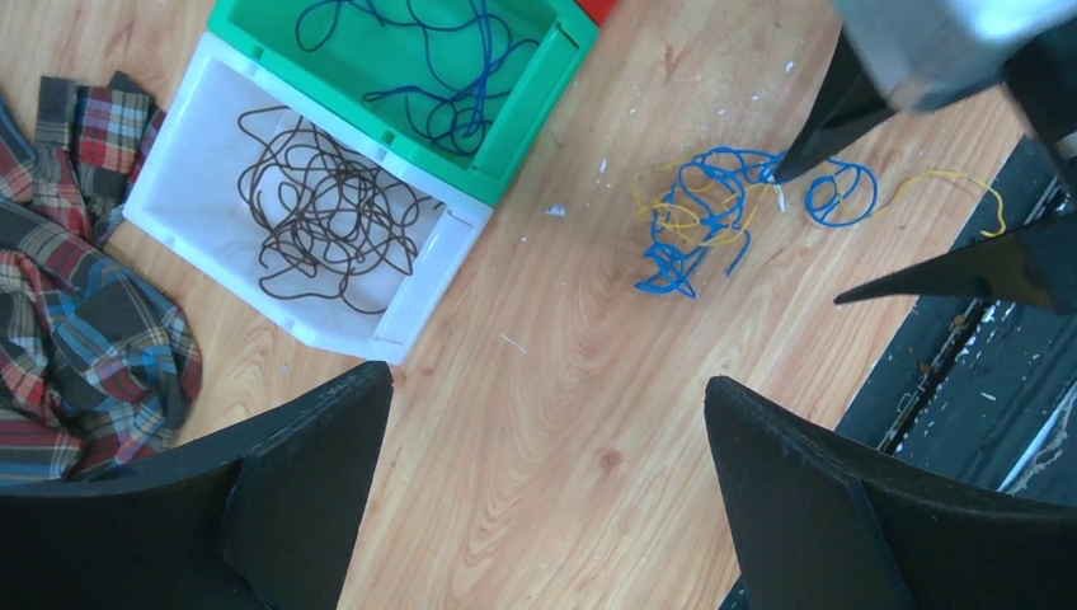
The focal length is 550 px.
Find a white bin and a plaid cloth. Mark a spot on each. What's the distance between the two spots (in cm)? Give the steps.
White bin: at (184, 206), depth ≈ 33.9 cm
Plaid cloth: at (99, 348), depth ≈ 40.0 cm
Difference across the image ≈ 14.0 cm
Depth difference = 40.0 - 33.9 = 6.1 cm
Total distance = √(difference across the image² + depth difference²) = √(14.0² + 6.1²) = 15.3 cm
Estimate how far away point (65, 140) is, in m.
0.390
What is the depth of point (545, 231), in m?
0.365
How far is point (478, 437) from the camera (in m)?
0.390
